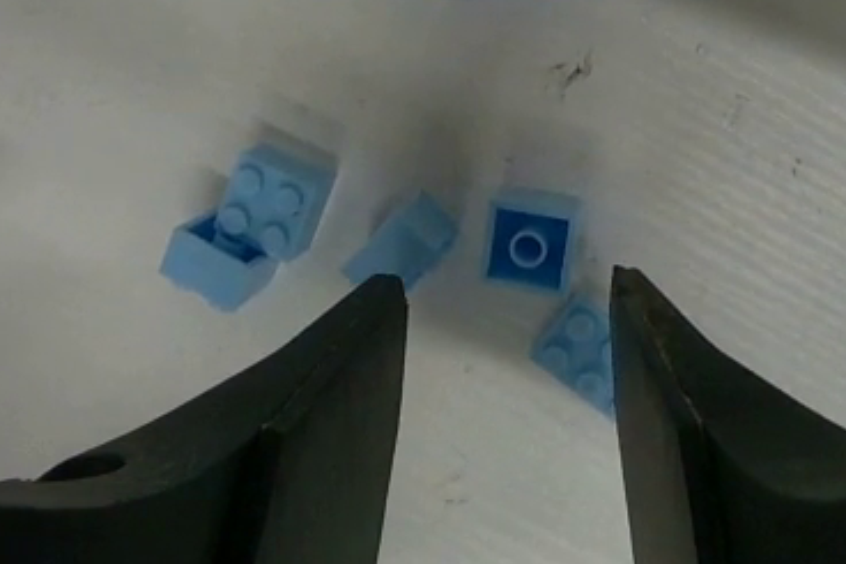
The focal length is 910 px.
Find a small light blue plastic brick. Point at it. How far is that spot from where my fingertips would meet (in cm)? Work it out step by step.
Where the fingertips would meet: pixel (505, 292), depth ≈ 14.9 cm
Small light blue plastic brick: pixel (412, 238), depth ≈ 16.0 cm
Ahead = object depth − fingertip depth = 16.0 − 14.9 = 1.1 cm
Right of the fingertips ≈ -1.7 cm
Down from the fingertips ≈ -0.8 cm
Total distance = √(ahead² + right² + down²) = √(1.1² + (-1.7)² + (-0.8)²) = 2.2 cm
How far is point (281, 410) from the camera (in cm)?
8.9
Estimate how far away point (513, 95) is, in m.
0.16
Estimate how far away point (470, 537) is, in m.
0.18
